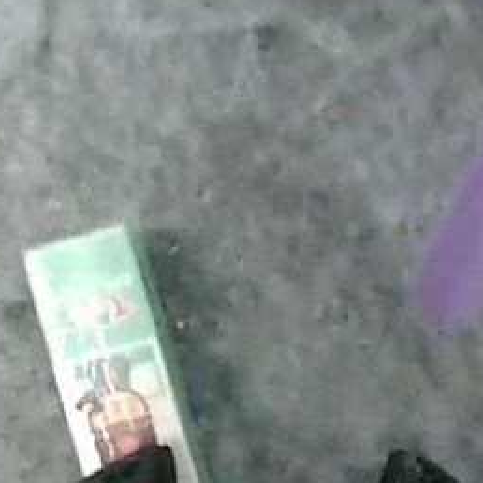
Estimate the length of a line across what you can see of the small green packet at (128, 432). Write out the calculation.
Physical size ≈ 1.8 cm
Edge pixels: (76, 448), (189, 415)
Apparent size = √((189 - 76)² + (448 - 415)²) = 118 px
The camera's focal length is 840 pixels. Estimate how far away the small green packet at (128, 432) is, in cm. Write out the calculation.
Distance from the camera = focal length × physical size / apparent size = 840 × 1.8 / 118 = 12.8 cm
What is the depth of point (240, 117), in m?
0.14
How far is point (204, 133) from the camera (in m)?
0.14
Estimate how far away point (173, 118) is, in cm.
13.7
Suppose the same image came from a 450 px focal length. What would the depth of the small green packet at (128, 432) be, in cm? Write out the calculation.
Distance from the camera = focal length × physical size / apparent size = 450 × 1.8 / 118 = 6.9 cm
